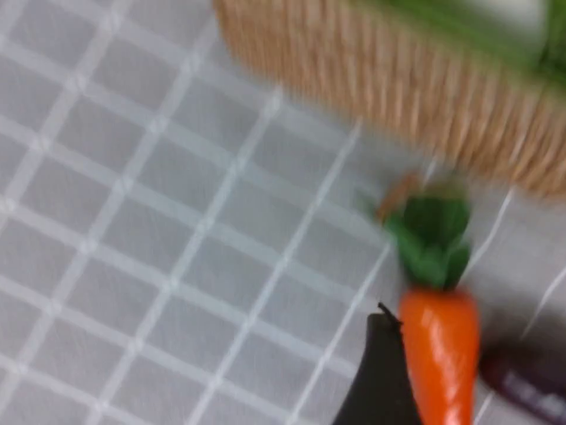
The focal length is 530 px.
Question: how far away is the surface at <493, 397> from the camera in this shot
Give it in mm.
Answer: The camera depth at the surface at <493, 397> is 300mm.

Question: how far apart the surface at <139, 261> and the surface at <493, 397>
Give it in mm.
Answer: The Euclidean distance from the surface at <139, 261> to the surface at <493, 397> measures 215mm.

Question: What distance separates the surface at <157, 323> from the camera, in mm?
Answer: From the viewpoint of this photo, the surface at <157, 323> is 298mm away.

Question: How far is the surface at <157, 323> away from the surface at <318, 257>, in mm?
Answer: Measured in 3D, the distance from the surface at <157, 323> to the surface at <318, 257> is 95mm.

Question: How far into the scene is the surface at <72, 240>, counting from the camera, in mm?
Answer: The range from the camera to the surface at <72, 240> is 298mm.

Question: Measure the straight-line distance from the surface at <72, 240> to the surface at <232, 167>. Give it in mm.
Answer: The Euclidean distance from the surface at <72, 240> to the surface at <232, 167> measures 94mm.

